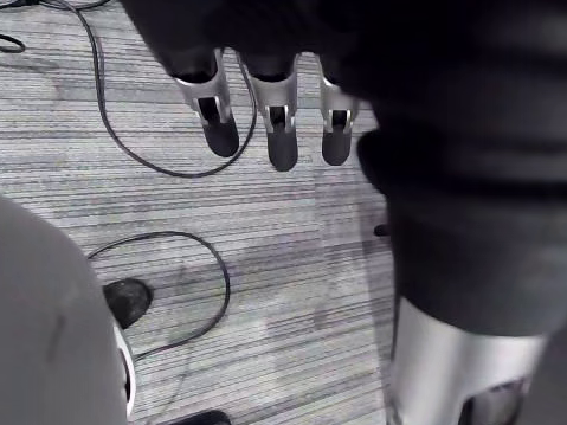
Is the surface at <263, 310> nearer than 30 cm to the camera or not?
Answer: No.
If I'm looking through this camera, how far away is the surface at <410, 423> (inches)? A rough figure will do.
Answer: 2 in, roughly.
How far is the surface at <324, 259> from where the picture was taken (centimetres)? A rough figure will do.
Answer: Estimated at 68 cm.
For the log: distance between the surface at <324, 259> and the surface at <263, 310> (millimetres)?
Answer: Just about 148 mm.
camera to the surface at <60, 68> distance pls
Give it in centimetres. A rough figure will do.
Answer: It's roughly 58 cm from the lens.
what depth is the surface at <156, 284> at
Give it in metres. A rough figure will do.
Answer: Around 0.59 m.
